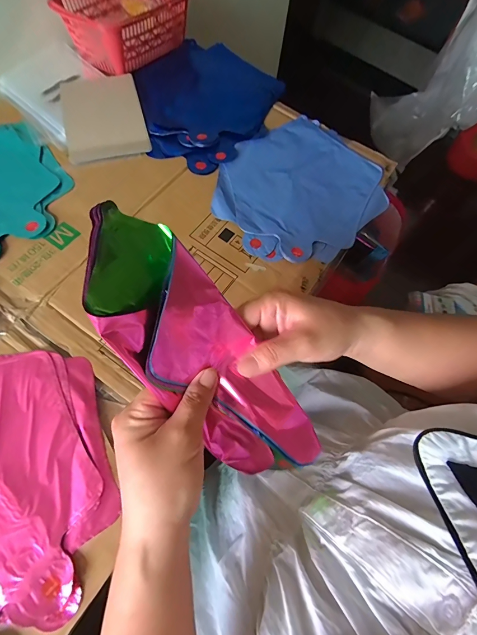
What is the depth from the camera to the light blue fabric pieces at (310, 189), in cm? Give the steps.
Edge pixels: (346, 144), (244, 249)
True size across the view ≈ 21.3 cm
Size in pixels = √((346 − 244)² + (249 − 144)²) = 146 px
Focal length ≈ 310 px
Depth = focal length × true size ÷ size in pixels = 310 × 21.3 ÷ 146 = 45.2 cm
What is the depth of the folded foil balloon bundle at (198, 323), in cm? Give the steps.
Edge pixels: (91, 209), (298, 466)
True size across the view ≈ 25.0 cm
Size in pixels = √((298 − 91)² + (466 − 209)²) = 330 px
Depth = focal length × true size ÷ size in pixels = 310 × 25.0 ÷ 330 = 23.5 cm
